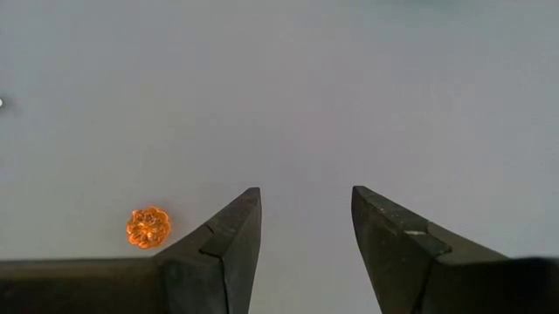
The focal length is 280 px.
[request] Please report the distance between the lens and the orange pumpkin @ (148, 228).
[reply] 15.9 centimetres
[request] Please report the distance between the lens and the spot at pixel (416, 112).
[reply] 18.7 centimetres
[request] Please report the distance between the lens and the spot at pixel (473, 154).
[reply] 19.3 centimetres
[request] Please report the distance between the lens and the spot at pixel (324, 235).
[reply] 18.0 centimetres
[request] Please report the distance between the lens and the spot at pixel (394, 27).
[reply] 18.4 centimetres
